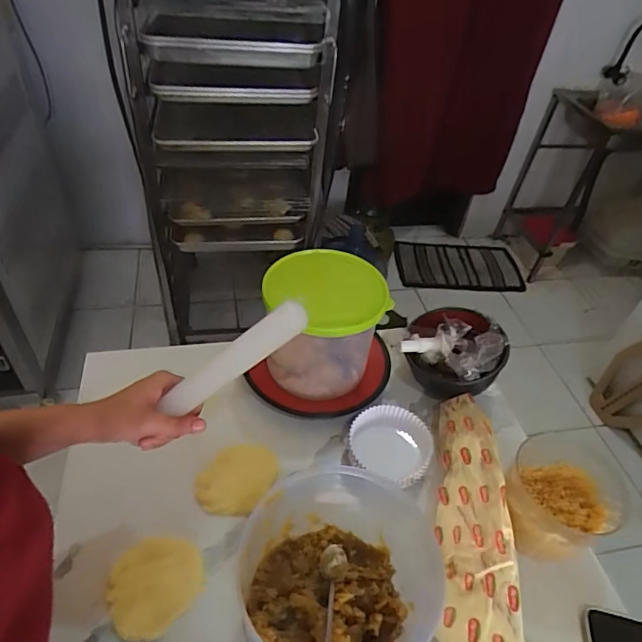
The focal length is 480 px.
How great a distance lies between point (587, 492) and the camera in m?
0.555

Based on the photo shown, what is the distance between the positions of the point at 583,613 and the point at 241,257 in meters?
1.791

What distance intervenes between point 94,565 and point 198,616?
0.119 meters

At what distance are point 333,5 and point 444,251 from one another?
1600 mm

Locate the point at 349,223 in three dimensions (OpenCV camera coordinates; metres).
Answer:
(0.113, -0.390, 1.927)

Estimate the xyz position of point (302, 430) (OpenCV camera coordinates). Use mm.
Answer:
(-25, 147, 650)

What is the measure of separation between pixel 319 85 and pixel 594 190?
1829mm

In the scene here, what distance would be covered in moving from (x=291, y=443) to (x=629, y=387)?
1.508 metres

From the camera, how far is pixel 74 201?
1.816m

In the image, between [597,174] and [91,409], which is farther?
[597,174]

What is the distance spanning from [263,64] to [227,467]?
2.794ft

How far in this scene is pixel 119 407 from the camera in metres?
0.422

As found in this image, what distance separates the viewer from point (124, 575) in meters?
0.486

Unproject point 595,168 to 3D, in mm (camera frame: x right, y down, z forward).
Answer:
(1332, -738, 2341)

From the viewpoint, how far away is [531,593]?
0.521 metres

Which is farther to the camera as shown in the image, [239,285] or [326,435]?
[239,285]

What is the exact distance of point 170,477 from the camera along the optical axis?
71.0 centimetres

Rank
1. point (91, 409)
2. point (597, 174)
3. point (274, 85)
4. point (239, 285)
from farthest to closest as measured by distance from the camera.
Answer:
1. point (597, 174)
2. point (239, 285)
3. point (274, 85)
4. point (91, 409)

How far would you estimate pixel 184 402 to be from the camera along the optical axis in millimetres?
422

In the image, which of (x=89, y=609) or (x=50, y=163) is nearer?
(x=89, y=609)

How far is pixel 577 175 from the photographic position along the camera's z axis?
2403 millimetres

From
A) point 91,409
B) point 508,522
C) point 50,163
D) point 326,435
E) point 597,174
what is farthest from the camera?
point 597,174

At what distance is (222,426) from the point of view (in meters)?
0.693
